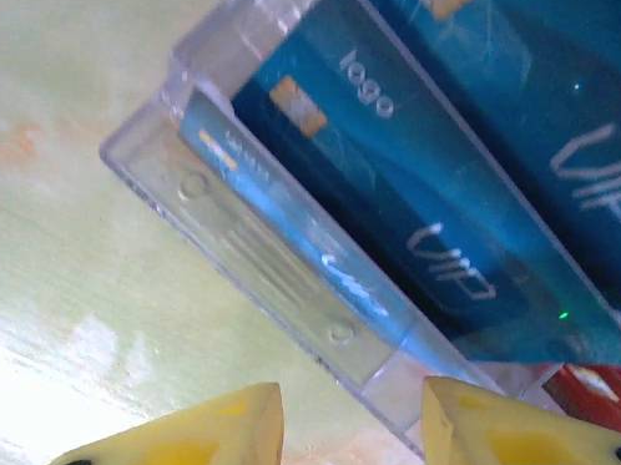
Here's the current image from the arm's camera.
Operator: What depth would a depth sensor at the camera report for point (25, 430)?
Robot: About 14.0cm.
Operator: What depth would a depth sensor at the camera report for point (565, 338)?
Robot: About 9.2cm.
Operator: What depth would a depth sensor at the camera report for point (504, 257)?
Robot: About 8.7cm.
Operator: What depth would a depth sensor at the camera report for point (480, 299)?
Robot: About 10.0cm.
